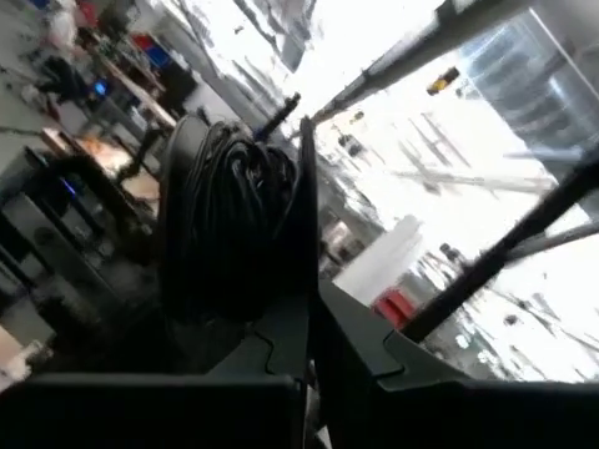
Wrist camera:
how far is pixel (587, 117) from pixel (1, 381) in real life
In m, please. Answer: 2.783
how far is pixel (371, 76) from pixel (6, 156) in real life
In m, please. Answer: 2.901
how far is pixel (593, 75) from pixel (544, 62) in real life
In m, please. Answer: 0.279
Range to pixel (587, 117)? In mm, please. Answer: 2303
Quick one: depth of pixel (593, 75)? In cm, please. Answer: 228.0
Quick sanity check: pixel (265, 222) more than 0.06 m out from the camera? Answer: yes
